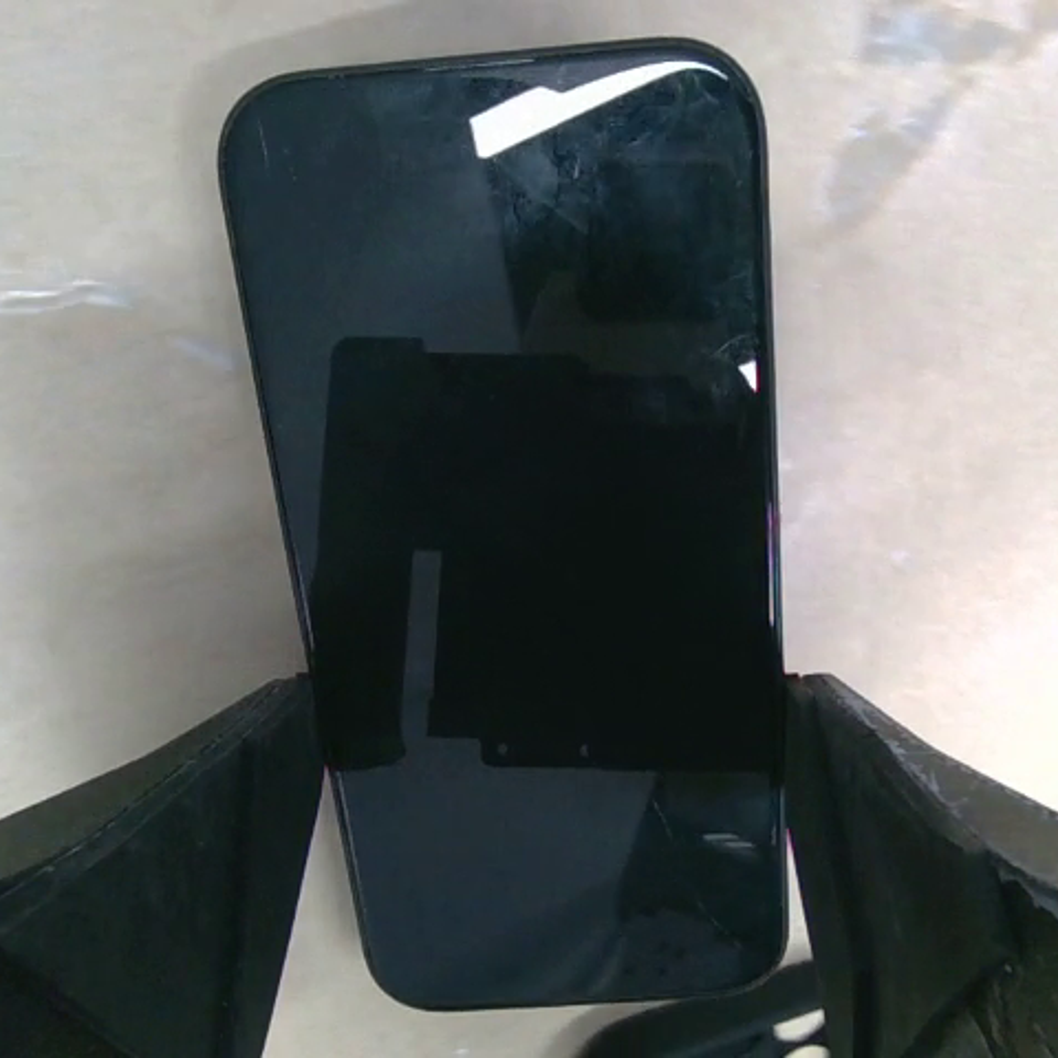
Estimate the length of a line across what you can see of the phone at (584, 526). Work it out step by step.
Real size ≈ 7.0 cm
Edge pixels: (290, 553), (775, 509)
Size in pixels = √((775 − 290)² + (553 − 509)²) = 487 px
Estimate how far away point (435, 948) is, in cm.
15.4
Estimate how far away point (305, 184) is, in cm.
12.2
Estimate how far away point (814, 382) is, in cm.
17.4
